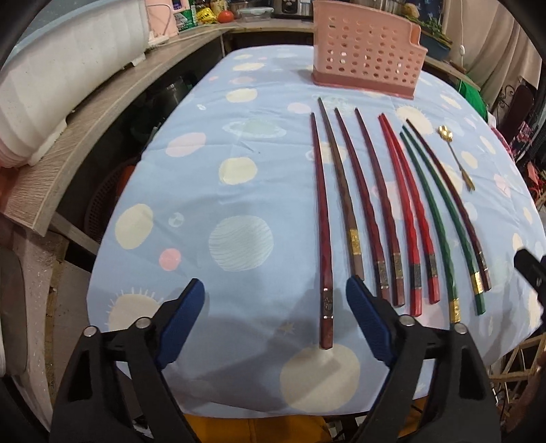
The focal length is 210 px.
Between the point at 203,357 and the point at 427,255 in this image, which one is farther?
the point at 427,255

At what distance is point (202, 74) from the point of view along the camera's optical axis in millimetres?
564

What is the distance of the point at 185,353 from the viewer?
0.368 ft

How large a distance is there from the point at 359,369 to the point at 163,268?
15.8 centimetres

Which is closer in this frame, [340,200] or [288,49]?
[340,200]

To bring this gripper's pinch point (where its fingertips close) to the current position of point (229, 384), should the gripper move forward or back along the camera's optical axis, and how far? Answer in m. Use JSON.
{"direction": "back", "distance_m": 0.028}

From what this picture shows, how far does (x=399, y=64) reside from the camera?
0.215 meters

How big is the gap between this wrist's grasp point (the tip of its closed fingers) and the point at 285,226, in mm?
42

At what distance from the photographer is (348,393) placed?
96 millimetres

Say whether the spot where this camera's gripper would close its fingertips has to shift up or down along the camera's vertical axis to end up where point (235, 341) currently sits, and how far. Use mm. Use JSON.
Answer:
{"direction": "down", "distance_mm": 43}

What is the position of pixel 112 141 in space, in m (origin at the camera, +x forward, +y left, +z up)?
(0.463, 0.490, 0.240)

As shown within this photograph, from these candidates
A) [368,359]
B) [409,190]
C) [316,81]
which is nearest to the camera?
[368,359]

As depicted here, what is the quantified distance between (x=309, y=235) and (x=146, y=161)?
0.198 metres

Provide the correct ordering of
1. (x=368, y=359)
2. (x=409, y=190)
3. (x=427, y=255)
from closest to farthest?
(x=368, y=359) → (x=427, y=255) → (x=409, y=190)

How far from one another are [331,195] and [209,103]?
8.66 inches

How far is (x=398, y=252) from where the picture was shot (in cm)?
13.9

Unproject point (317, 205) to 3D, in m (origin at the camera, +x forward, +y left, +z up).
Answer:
(0.165, -0.035, 0.012)

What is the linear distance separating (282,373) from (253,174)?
16.0 centimetres

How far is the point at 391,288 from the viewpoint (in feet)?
0.425

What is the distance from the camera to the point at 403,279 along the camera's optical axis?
12.9 cm

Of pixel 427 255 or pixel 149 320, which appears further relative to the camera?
pixel 427 255

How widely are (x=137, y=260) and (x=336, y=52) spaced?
35.2cm

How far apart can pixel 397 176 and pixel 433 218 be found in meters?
0.055

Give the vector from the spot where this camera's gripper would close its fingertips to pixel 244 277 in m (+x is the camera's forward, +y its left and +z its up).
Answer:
(0.009, 0.019, -0.004)

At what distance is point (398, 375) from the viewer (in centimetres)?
4.2

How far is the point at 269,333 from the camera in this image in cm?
12.0

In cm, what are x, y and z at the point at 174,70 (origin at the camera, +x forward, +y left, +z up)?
(46.0, 29.7, 45.3)
